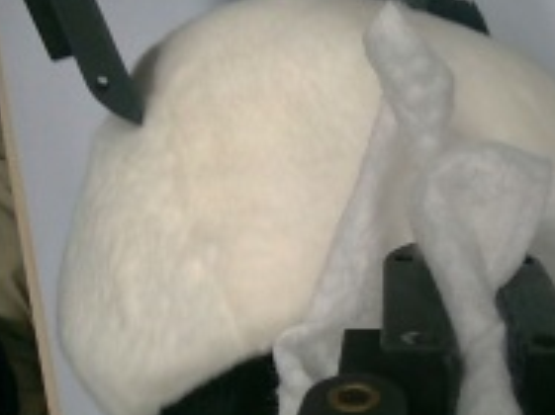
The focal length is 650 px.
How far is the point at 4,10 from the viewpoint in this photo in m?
0.297

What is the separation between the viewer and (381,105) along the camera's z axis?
131mm

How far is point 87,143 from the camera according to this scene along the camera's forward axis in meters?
0.269

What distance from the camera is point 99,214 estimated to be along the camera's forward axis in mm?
162

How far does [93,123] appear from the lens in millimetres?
271

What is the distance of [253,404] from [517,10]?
206mm

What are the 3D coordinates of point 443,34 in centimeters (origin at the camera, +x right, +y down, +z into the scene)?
(4.0, -4.2, 15.4)

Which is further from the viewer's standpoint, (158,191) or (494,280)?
(158,191)

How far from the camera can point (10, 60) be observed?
28.8cm

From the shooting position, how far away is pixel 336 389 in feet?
0.231

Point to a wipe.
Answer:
(461,232)

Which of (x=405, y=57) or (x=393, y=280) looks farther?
(x=405, y=57)

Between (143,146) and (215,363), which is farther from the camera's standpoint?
(143,146)

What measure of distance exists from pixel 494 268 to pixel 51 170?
210 millimetres

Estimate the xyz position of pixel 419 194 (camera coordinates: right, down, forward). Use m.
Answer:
(0.024, -0.002, 0.105)

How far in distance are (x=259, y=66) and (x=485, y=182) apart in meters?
0.072

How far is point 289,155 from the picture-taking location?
0.141m

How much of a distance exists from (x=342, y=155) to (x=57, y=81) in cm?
18.1
